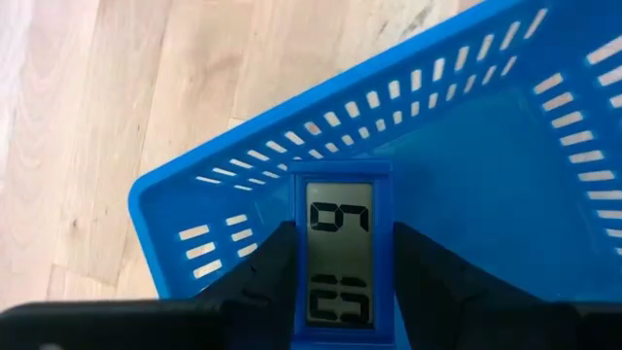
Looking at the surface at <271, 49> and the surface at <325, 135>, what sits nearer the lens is the surface at <325, 135>.
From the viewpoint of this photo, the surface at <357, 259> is ten centimetres away.
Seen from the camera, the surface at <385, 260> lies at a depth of nine centimetres.
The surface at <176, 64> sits seventeen centimetres from the camera.
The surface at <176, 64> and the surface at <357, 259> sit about fourteen centimetres from each other.
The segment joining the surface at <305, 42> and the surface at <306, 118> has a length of seven centimetres.
